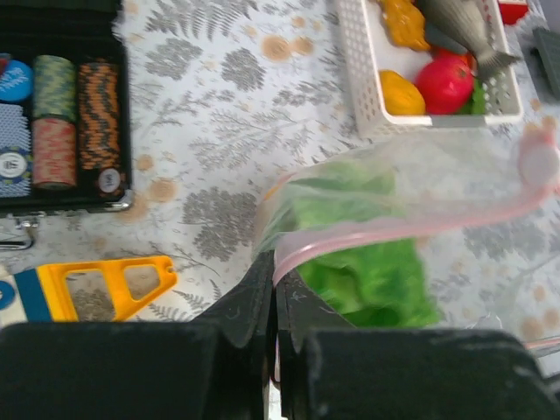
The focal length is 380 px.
[request] Please tell me the depth of pixel (x=103, y=91) as seen from the camera. (in cm)
[reply] Approximately 41.1 cm.
[request] what is distance of pixel (x=364, y=21) to the camera
(in cm)
[reply] Approximately 47.3 cm.
[request] Which is closer: pixel (x=44, y=300), pixel (x=63, y=218)?
[reply] Pixel (x=44, y=300).
[request] Would pixel (x=104, y=248) be farther from the viewpoint than pixel (x=330, y=142)? Yes or no?
[reply] No.
[request] What's the depth of pixel (x=174, y=198) in this frame? (in cm)
[reply] Approximately 44.6 cm.
[request] Determine the distance from pixel (x=364, y=21) to pixel (x=63, y=218). (in cm)
[reply] Approximately 42.9 cm.
[request] Estimate, in the real 3D scene, the distance from pixel (x=44, y=300) to pixel (x=174, y=198). (in cm)
[reply] Approximately 16.9 cm.
